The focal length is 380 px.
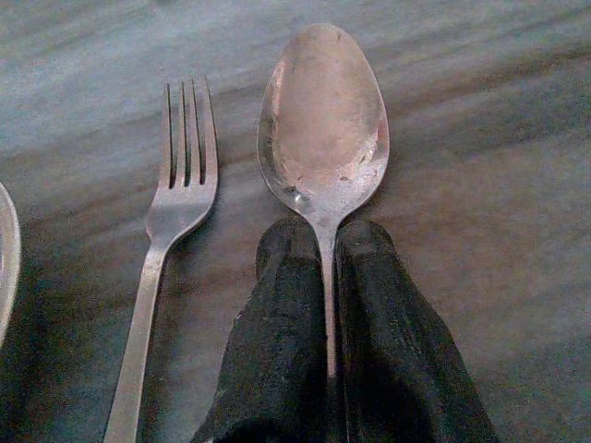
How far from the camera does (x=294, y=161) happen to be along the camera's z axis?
0.392ft

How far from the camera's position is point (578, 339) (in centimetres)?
7.6

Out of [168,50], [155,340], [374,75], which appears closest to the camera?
[155,340]

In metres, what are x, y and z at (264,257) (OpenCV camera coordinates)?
(-0.008, 0.011, 0.095)

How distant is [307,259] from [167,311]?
0.04m

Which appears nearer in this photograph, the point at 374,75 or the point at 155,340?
the point at 155,340

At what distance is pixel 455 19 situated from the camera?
138mm

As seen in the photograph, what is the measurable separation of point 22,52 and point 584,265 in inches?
10.39

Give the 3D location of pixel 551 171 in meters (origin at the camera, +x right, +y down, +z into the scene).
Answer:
(0.068, -0.012, 0.099)

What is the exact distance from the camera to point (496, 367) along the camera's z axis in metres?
0.07

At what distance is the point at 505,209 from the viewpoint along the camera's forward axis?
0.10m

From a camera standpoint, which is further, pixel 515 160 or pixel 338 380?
pixel 515 160

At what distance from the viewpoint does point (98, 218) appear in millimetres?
121

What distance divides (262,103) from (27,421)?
108 millimetres

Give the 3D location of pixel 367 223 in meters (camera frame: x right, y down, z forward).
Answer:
(0.020, 0.002, 0.103)

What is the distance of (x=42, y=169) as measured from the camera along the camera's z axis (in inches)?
5.60

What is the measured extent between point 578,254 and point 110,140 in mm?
151

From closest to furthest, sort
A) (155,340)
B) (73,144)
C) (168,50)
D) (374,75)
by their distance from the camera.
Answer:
(155,340) < (374,75) < (73,144) < (168,50)

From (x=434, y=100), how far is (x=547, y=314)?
69mm

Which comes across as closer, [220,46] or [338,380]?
[338,380]

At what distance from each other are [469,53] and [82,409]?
0.506 feet

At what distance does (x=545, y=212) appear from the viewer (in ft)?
0.30

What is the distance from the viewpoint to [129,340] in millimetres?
92
